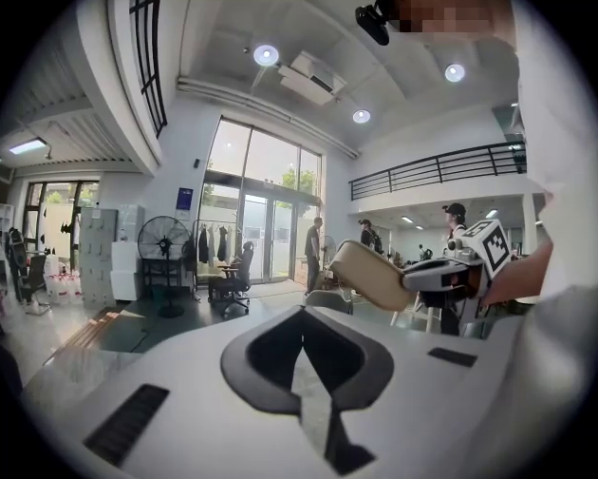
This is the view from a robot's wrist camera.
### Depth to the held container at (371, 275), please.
21.3 cm

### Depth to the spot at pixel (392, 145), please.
362.5 cm

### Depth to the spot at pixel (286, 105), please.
323.2 cm

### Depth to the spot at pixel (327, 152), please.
439.8 cm

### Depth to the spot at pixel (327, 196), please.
437.8 cm

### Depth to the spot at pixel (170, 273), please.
216.0 cm

